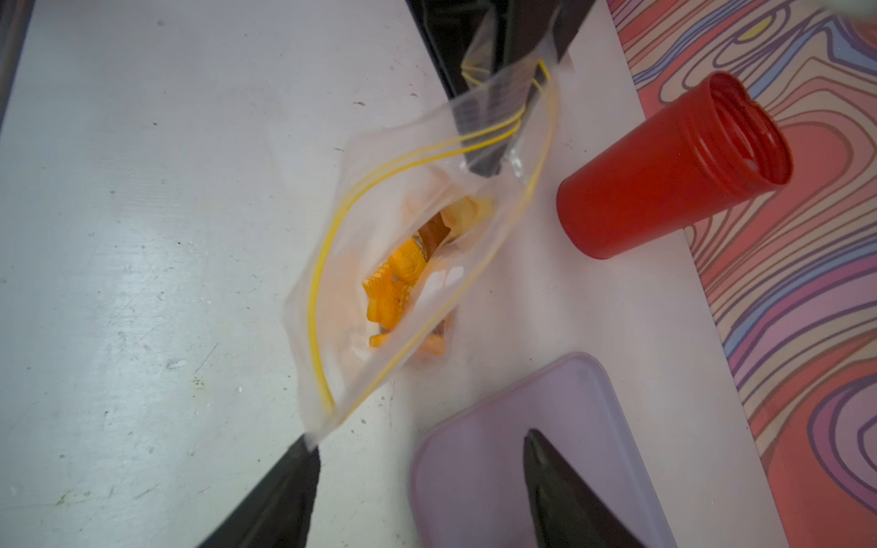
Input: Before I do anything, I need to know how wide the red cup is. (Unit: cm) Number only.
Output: 9.7
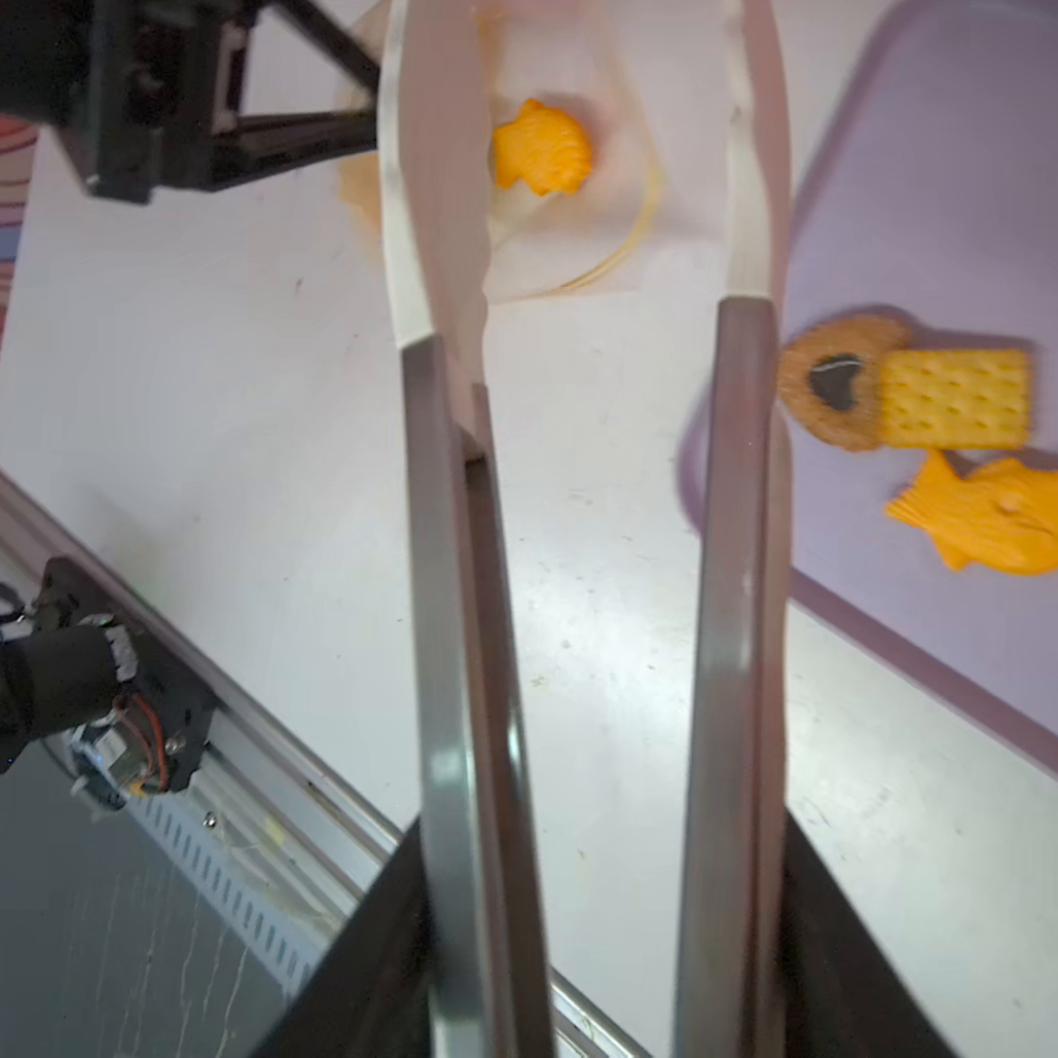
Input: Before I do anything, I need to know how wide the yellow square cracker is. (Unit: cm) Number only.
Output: 3.3
